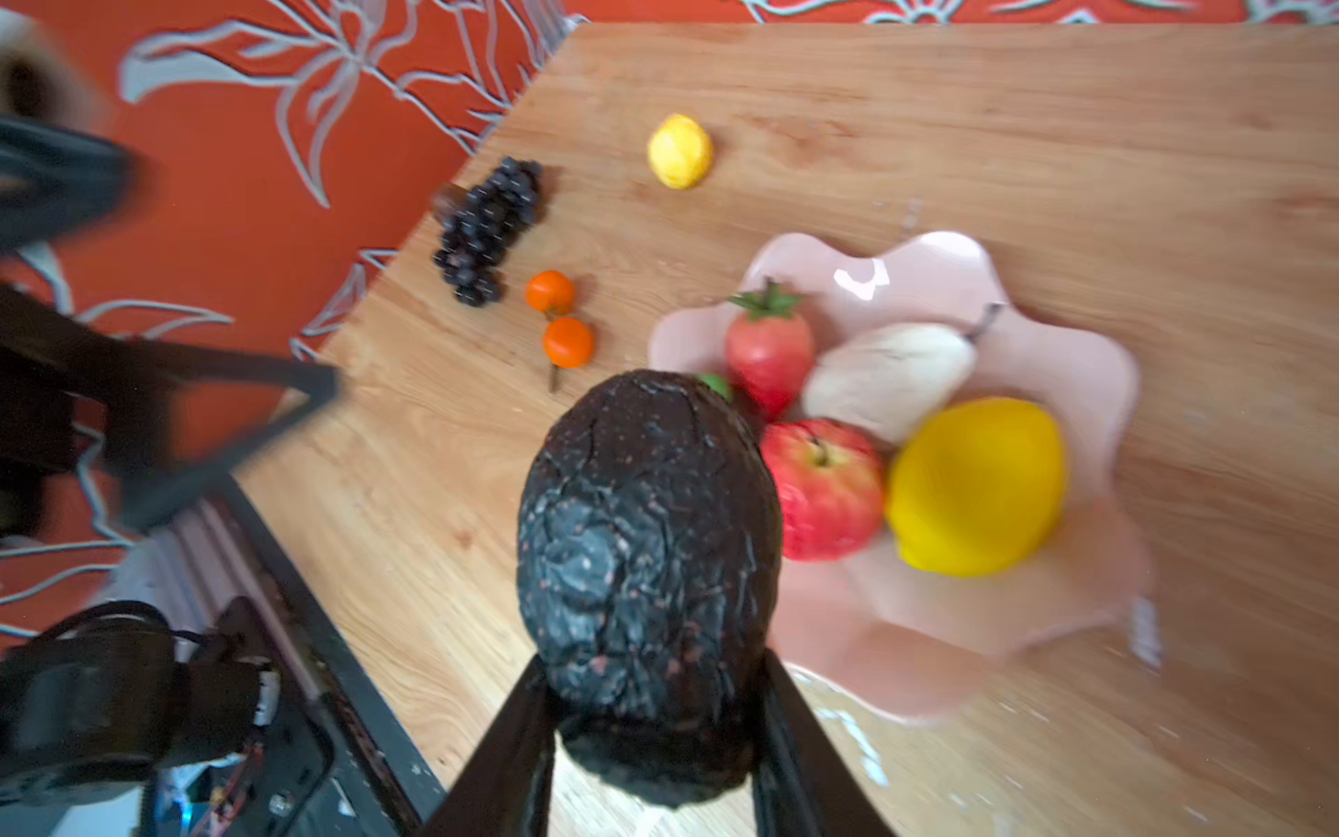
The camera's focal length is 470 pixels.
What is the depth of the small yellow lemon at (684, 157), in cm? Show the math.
Real size ≈ 5.5 cm
Opposite edges: (657, 130), (702, 175)
Size in pixels = sqrt((702 - 657)^2 + (175 - 130)^2) = 64 px
Distance from the camera = focal length * real size / size in pixels = 470 * 5.5 / 64 = 40.4 cm
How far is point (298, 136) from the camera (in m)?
0.524
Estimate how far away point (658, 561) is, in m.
0.078
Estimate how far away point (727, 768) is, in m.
0.064
